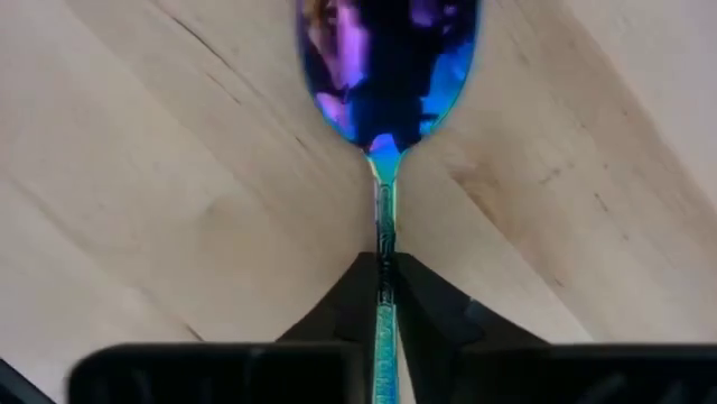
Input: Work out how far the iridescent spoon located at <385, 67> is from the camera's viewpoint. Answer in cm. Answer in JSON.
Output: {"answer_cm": 8.6}
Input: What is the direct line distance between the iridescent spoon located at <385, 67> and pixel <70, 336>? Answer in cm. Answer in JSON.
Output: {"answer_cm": 12.3}
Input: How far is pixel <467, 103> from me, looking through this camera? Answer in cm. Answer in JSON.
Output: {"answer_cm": 9.5}
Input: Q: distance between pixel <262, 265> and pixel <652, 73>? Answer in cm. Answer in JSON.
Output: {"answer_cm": 11.6}
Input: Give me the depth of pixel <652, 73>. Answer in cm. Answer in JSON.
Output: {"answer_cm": 9.2}
